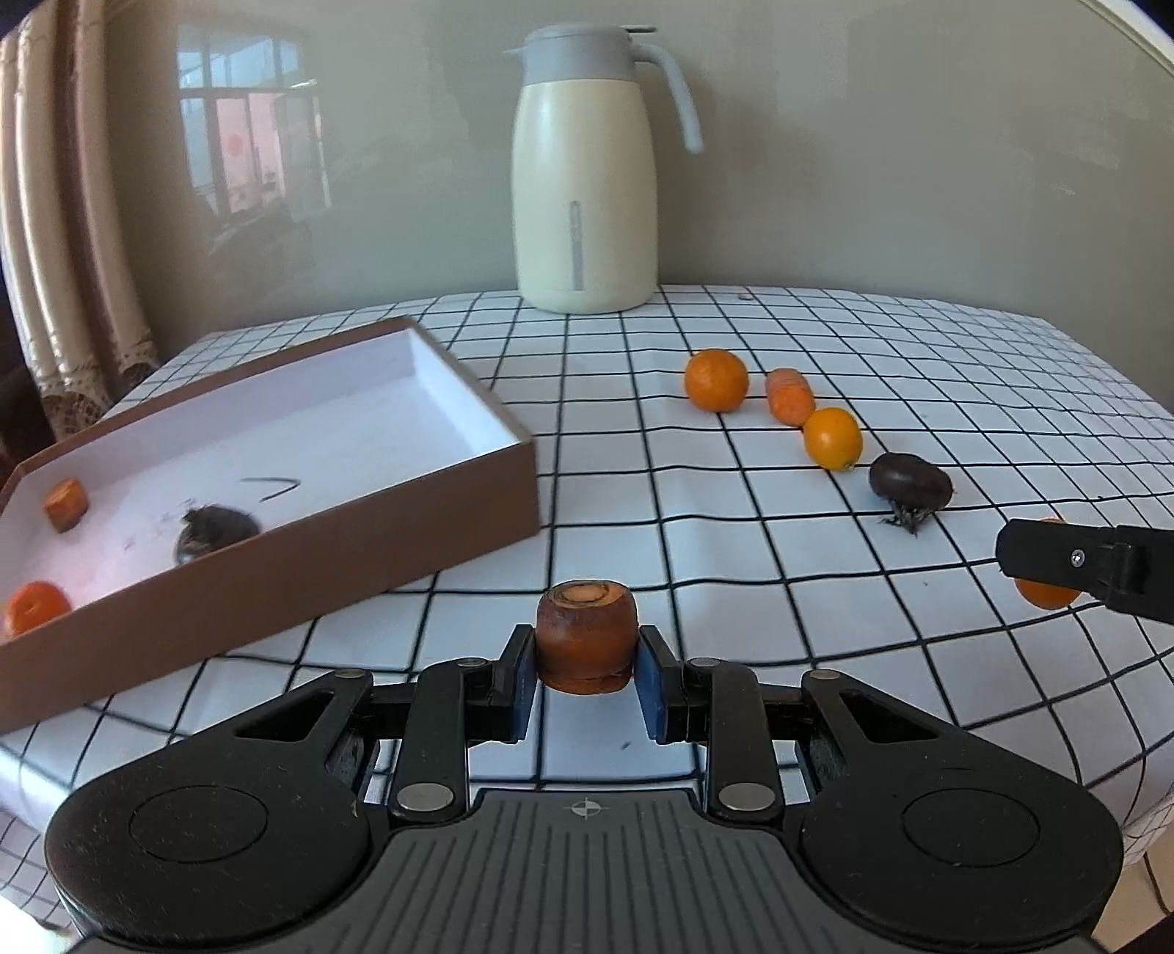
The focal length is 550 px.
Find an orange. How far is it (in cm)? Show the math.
Location: (715, 376)
Edge pixels: (716, 349), (716, 412)
Size in the image = 412 − 349 = 63 px
Real size ≈ 3.7 cm
Distance from the camera = focal length × real size ÷ size in the image = 550 × 3.7 ÷ 63 = 32.3 cm
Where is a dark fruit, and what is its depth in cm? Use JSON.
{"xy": [915, 485], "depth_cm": 21.6}
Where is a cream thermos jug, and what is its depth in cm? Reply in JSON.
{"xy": [585, 166], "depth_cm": 38.1}
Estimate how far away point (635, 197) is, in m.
0.41
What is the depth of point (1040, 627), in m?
0.17
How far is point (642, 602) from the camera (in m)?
0.20
